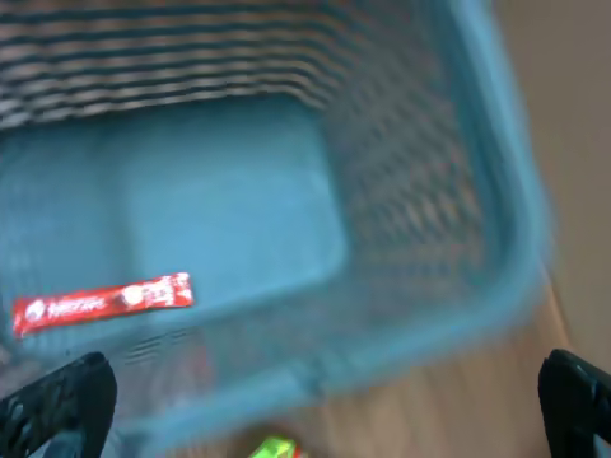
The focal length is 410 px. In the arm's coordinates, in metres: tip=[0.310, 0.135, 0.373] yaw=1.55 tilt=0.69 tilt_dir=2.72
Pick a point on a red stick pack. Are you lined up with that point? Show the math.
Red stick pack: at (103, 303)
Spot straight below the gripper: (223, 318)
Error right in the picture ≈ -0.111 m
Error up in the picture ≈ 0.013 m
Picture right, in the arm's axes = (cos(yaw), sin(yaw)) = (cos(1.55), sin(1.55)) = (0.021, 1.000)
Picture up, in the arm's axes = (-sin(yaw), cos(yaw)) = (-1.000, 0.021)
Move = error right × picture right + error up × picture up = -0.111 × (0.021, 1.000) + 0.013 × (-1.000, 0.021) = (-0.015, -0.111) m
Target = tip + move = (0.310, 0.135) + (-0.015, -0.111) = (0.295, 0.024) m
Length of the move = √((-0.015)² + (-0.111)²) = 0.112 m
Lined up (within 0.02 m)? 0.112 ≥ 0.02, so no
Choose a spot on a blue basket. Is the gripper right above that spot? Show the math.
Blue basket: at (513, 218)
Spot straight below the gripper: (223, 318)
Error right in the picture ≈ 0.167 m
Error up in the picture ≈ 0.072 m
Picture right, in the arm's axes = (cos(yaw), sin(yaw)) = (cos(1.55), sin(1.55)) = (0.021, 1.000)
Picture up, in the arm's axes = (-sin(yaw), cos(yaw)) = (-1.000, 0.021)
Move = error right × picture right + error up × picture up = 0.167 × (0.021, 1.000) + 0.072 × (-1.000, 0.021) = (-0.068, 0.169) m
Target = tip + move = (0.310, 0.135) + (-0.068, 0.169) = (0.242, 0.304) m
Length of the move = √((-0.068)² + 0.169²) = 0.182 m
Lined up (within 0.02 m)? 0.182 ≥ 0.02, so no
